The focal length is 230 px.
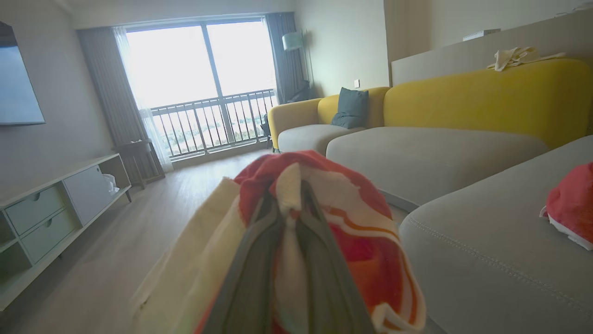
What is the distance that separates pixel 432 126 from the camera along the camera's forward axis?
56.94 inches

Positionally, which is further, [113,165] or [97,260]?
[113,165]

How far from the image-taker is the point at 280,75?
11.282ft

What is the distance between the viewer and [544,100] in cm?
90.0

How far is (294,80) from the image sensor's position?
3520 millimetres

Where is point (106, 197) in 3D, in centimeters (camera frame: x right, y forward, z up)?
(-143.3, 169.2, -28.2)

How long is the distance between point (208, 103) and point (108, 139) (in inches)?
52.38

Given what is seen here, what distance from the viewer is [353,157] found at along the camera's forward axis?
1.435 m

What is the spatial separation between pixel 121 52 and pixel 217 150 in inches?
66.55

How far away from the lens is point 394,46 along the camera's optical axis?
2.005 metres

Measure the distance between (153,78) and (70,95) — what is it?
1105mm

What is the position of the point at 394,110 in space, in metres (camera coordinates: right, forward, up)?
(0.772, 1.755, 0.395)

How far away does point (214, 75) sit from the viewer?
131.43 inches

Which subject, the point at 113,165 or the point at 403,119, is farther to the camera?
the point at 113,165

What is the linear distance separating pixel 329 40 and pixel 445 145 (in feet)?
7.280

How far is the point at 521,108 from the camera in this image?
0.980 meters

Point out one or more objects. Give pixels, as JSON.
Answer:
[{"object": "balcony window", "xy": [203, 88]}]

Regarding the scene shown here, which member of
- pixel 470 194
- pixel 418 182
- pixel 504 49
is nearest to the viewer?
pixel 470 194
